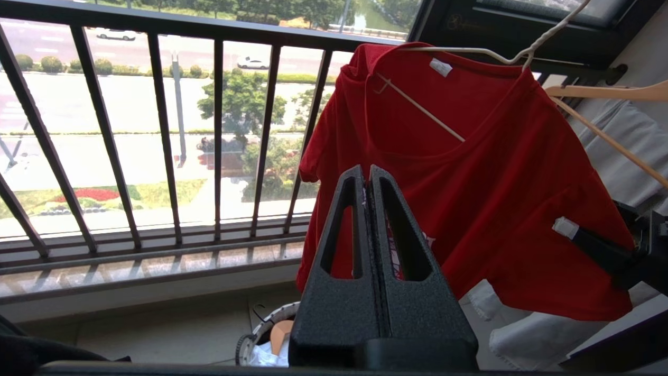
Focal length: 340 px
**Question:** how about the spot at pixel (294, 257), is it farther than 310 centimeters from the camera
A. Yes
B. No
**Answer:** B. No

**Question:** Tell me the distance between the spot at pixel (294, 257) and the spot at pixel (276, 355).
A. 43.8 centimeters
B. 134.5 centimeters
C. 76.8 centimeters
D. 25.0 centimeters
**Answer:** A. 43.8 centimeters

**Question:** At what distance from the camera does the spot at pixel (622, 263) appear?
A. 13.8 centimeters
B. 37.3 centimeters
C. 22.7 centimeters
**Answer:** B. 37.3 centimeters

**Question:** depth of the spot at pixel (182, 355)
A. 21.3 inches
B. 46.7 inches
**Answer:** B. 46.7 inches

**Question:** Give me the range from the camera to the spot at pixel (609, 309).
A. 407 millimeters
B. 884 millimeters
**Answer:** A. 407 millimeters

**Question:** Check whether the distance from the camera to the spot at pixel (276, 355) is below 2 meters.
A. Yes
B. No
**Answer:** A. Yes

